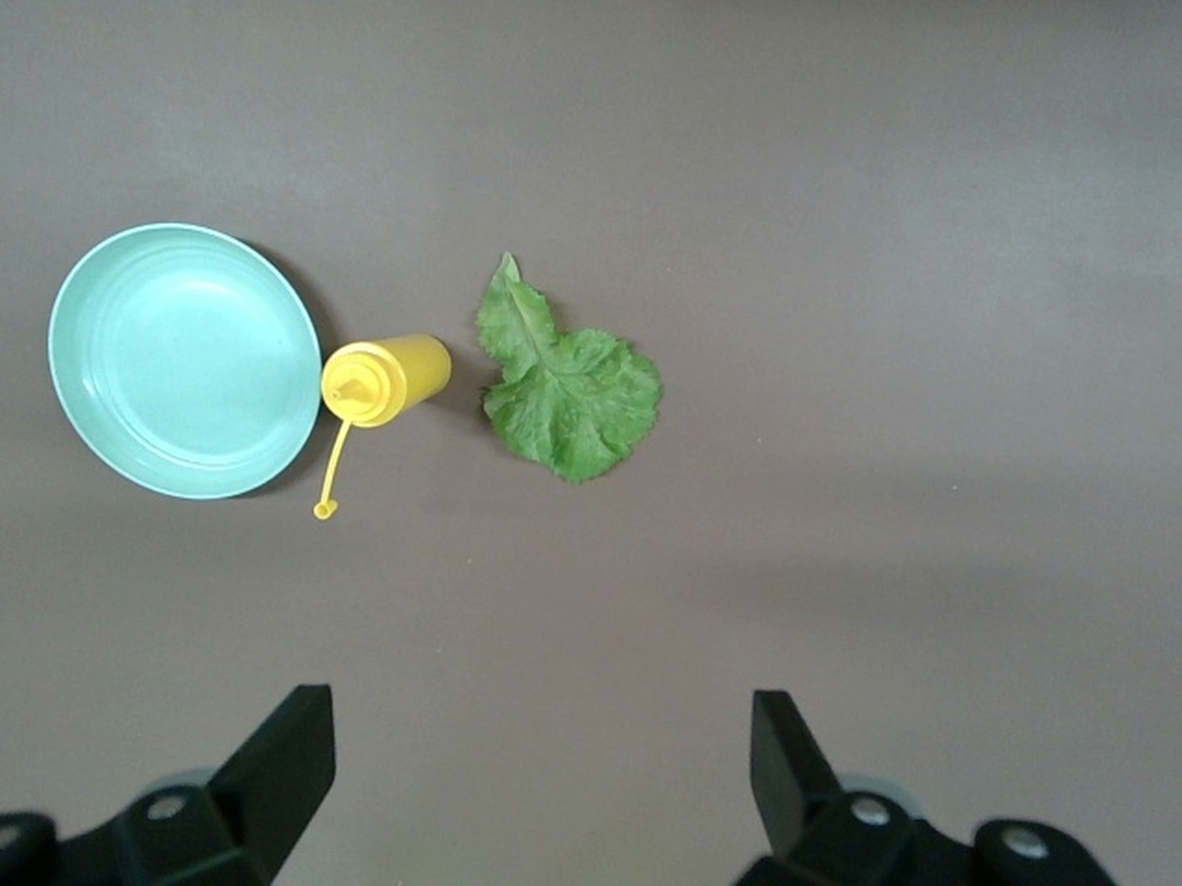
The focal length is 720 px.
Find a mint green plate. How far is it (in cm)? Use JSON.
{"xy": [181, 342], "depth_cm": 52.7}
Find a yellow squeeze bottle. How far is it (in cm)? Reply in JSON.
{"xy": [375, 379], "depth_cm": 38.6}
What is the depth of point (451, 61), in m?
0.49
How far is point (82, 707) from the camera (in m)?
0.60
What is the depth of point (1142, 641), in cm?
56.6
